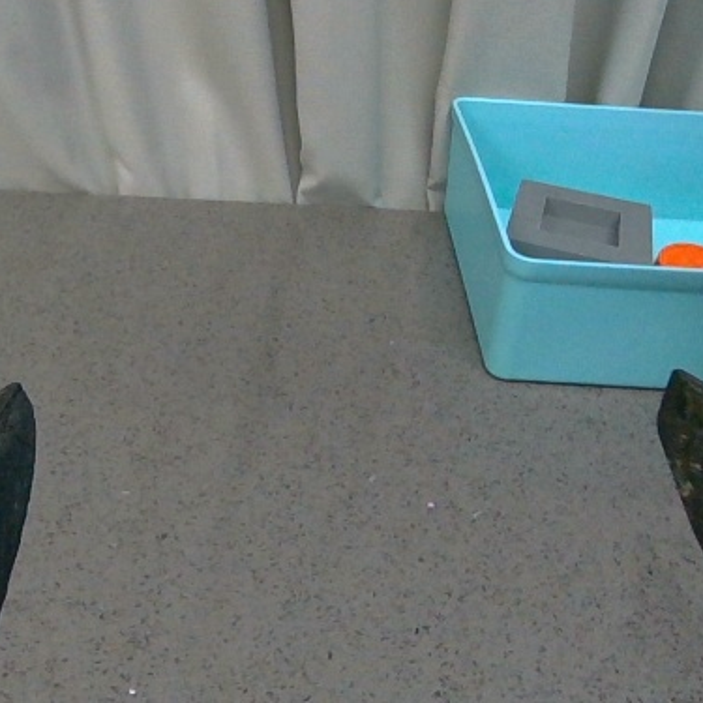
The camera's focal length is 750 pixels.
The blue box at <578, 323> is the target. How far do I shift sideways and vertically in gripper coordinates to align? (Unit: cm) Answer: right: 17.9cm and down: 19.1cm
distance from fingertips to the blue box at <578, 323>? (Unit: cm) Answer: 39.4cm
